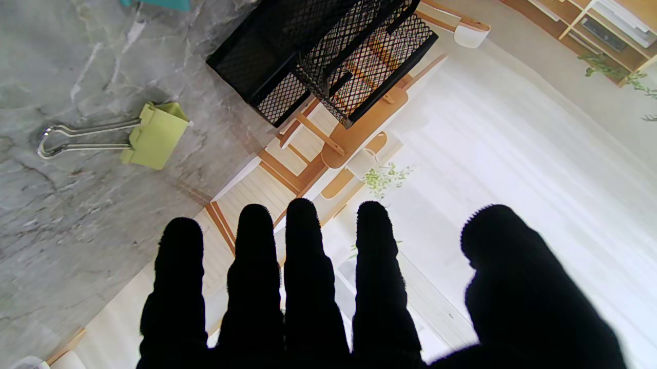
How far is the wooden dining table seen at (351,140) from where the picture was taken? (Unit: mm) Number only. 472
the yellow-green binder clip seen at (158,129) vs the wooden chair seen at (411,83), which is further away wooden chair
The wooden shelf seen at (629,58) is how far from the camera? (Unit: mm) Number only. 420
